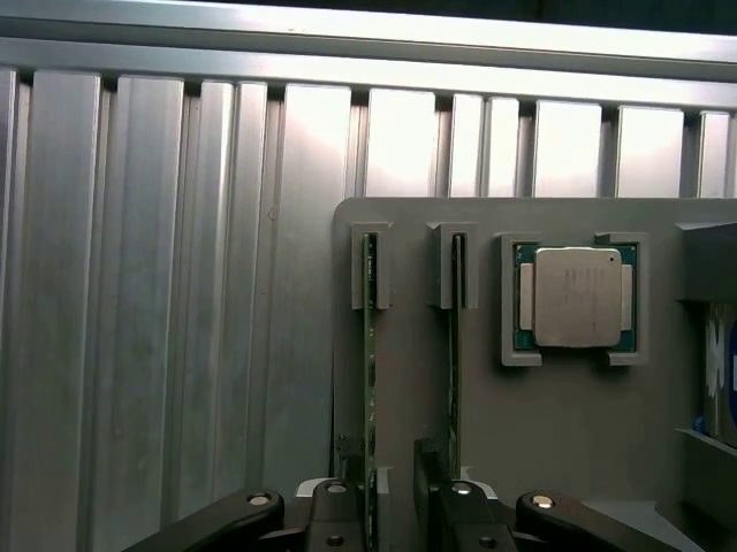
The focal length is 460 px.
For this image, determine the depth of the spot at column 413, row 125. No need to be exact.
roughly 21 centimeters
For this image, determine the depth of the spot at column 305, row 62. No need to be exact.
roughly 21 centimeters
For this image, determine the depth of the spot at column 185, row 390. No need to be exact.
roughly 21 centimeters
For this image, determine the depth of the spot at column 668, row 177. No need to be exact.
roughly 21 centimeters
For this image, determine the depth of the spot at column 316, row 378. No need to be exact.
roughly 21 centimeters
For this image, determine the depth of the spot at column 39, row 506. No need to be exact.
roughly 21 centimeters
